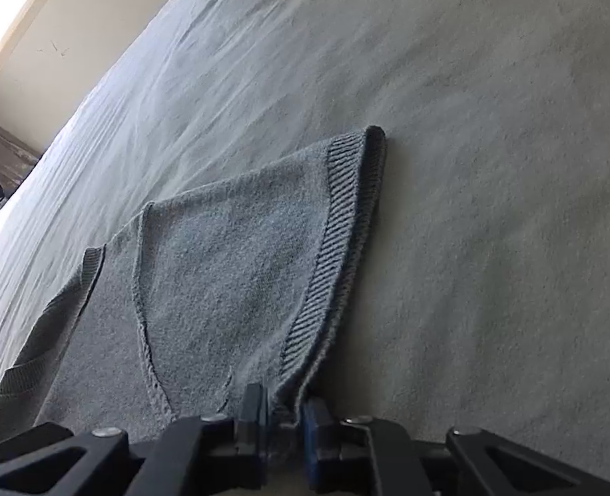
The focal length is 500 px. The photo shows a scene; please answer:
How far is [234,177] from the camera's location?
277 mm

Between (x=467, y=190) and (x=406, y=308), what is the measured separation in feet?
0.150

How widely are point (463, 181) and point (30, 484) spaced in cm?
15.4

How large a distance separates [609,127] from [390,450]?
0.119 meters

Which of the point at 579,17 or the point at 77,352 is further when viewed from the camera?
the point at 77,352

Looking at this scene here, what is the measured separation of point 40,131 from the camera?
7.762ft

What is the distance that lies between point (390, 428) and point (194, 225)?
0.214m

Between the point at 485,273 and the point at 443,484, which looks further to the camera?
the point at 485,273

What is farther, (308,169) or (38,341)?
(38,341)

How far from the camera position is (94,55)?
217.1 centimetres

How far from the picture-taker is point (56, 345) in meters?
0.368

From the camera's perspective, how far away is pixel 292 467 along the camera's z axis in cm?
13.2

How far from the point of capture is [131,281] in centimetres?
31.3

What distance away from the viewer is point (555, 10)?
0.168 m

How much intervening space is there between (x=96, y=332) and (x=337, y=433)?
10.99 inches

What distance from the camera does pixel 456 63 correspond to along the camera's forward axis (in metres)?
0.199

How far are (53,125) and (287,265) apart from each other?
262.6 centimetres

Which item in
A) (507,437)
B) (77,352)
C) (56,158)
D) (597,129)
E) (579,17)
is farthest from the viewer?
(56,158)

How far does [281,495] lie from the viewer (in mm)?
129

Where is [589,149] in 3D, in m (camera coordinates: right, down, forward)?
(0.088, -0.031, 0.132)

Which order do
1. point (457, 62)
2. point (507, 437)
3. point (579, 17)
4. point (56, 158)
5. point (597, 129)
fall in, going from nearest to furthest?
point (507, 437) → point (597, 129) → point (579, 17) → point (457, 62) → point (56, 158)

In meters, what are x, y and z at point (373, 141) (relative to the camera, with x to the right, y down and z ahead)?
(0.029, -0.045, 0.204)

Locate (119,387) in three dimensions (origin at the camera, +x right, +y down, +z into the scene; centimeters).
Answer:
(-10.5, 7.8, 25.9)
